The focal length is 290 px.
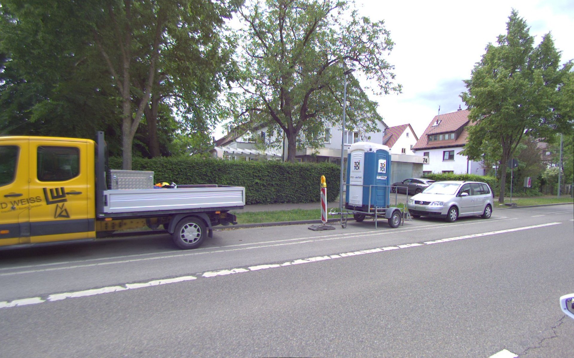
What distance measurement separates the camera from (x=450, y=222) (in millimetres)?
10842

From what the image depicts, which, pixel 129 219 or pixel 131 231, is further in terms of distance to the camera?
pixel 131 231

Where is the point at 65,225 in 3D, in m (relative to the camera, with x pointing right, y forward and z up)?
(-3.99, 5.24, -0.76)

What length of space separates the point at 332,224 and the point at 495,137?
19229mm

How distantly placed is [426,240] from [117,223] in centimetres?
722

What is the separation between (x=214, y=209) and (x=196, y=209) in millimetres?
427

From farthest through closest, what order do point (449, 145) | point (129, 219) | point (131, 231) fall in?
1. point (449, 145)
2. point (131, 231)
3. point (129, 219)

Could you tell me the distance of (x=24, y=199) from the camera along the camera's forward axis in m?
4.92

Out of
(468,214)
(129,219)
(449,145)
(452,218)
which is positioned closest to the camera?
(129,219)

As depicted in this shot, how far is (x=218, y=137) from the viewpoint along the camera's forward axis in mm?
60770

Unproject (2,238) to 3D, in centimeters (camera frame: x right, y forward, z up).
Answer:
(-473, 486, -91)

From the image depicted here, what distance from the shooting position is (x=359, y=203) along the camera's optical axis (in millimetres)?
9895

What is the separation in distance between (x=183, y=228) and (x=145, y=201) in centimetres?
94

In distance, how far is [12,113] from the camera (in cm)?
980

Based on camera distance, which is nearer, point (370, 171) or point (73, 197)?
point (73, 197)

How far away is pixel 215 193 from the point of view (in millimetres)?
6486

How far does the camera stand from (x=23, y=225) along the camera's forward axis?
494 cm

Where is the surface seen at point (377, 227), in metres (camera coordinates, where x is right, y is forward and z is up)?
(2.85, 9.52, -1.43)

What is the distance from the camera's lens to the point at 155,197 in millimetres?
5850

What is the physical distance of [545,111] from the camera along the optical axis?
16.8 meters

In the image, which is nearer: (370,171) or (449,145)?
(370,171)

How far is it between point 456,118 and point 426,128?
5.00m

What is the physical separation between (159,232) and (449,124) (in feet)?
158
